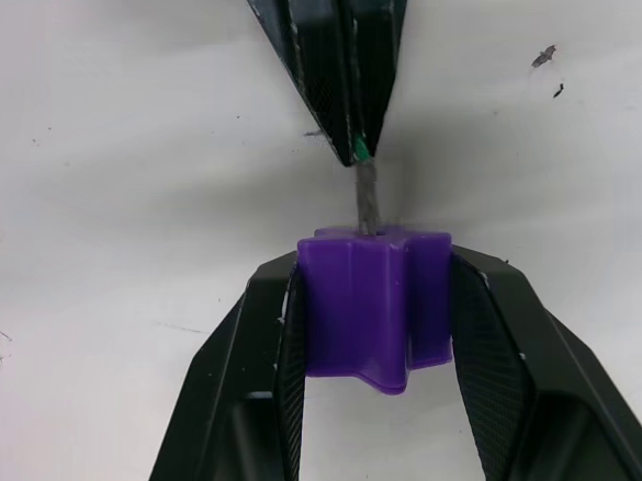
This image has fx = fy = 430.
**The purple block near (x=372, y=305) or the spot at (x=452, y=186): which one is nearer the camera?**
The purple block near (x=372, y=305) is nearer.

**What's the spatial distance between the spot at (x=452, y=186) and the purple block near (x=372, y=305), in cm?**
Around 4.3 cm.

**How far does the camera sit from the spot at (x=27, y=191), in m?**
The camera is 0.108 m from the spot at (x=27, y=191).

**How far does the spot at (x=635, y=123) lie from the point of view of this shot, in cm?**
10.7 cm.

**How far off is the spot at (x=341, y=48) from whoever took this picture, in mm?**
Somewhere near 88 mm.

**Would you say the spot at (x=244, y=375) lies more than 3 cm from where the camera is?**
Yes.

